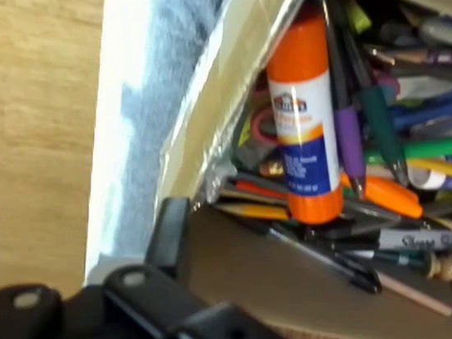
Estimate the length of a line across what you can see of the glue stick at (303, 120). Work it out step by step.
Physical size ≈ 2.6 cm
Edges: (274, 123), (334, 117)
Apparent size = sqrt((334 - 274)^2 + (123 - 117)^2) = 60 px
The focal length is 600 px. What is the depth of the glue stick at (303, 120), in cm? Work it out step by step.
Distance from the camera = focal length * physical size / apparent size = 600 * 2.6 / 60 = 26.0 cm
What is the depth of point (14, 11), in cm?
137.0
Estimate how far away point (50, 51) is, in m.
1.448
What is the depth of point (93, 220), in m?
1.256
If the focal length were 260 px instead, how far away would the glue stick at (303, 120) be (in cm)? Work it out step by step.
Distance from the camera = focal length * physical size / apparent size = 260 * 2.6 / 60 = 11.3 cm
